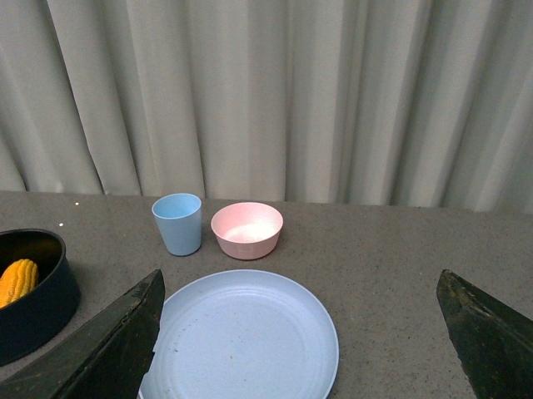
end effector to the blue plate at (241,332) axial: 0.198 m
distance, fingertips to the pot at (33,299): 0.396 m
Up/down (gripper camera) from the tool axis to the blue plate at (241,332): down
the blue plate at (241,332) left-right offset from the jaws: 0.040 m left
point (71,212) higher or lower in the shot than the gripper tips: higher
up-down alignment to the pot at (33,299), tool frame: 0.212 m down
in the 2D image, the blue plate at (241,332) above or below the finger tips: below
